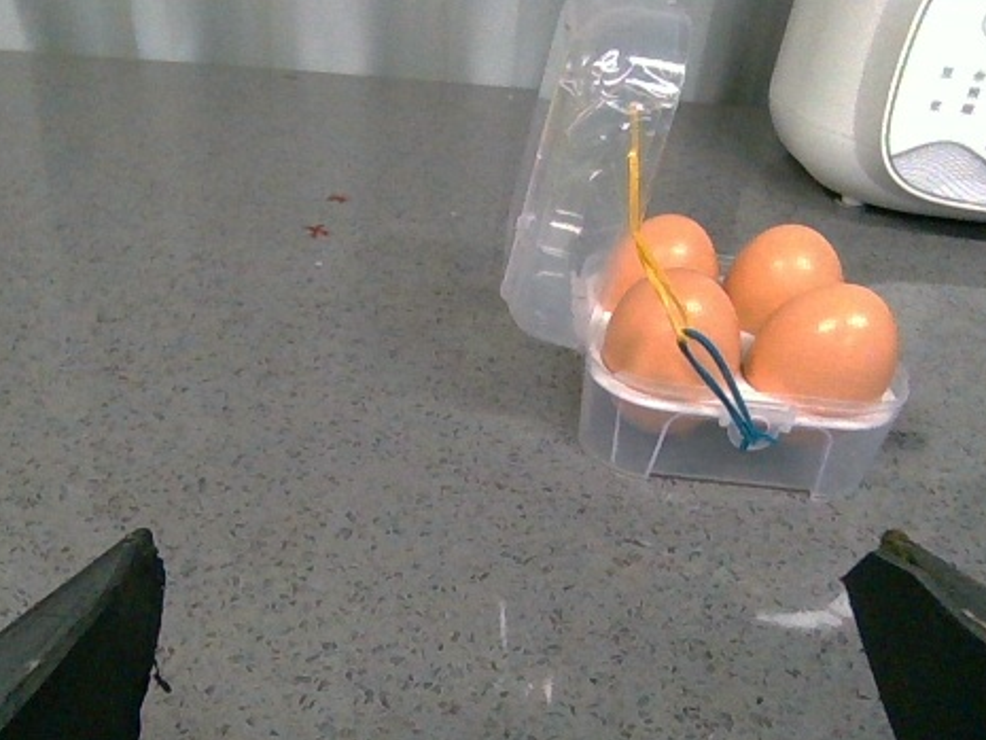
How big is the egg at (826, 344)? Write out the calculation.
True span ≈ 3.8 cm
Edges: (768, 322), (893, 370)
Apparent span = √((893 - 768)² + (370 - 322)²) = 134 px
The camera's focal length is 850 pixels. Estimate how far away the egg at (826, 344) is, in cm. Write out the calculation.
Depth = focal length × true span / apparent span = 850 × 3.8 / 134 = 24.1 cm
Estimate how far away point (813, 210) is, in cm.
49.5
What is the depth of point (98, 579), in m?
0.087
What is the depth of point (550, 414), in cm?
30.0
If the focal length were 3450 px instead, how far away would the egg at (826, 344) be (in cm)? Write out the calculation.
Depth = focal length × true span / apparent span = 3450 × 3.8 / 134 = 97.8 cm
